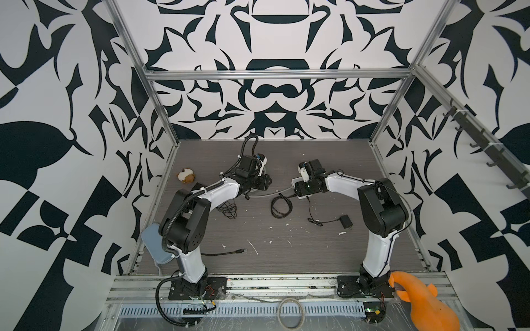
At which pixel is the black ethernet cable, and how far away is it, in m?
(241, 250), 0.834 m
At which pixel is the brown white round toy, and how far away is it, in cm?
(187, 175), 104.2 cm
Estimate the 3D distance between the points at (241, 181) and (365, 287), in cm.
52.1
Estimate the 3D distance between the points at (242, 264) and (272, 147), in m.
0.681
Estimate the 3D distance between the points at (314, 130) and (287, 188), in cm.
42.9
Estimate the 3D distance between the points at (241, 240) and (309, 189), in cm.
35.7
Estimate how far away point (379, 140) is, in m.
1.256
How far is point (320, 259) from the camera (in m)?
0.822
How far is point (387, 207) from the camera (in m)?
0.545
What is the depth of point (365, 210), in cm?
55.2
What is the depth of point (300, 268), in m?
0.802
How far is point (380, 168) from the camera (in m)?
1.161
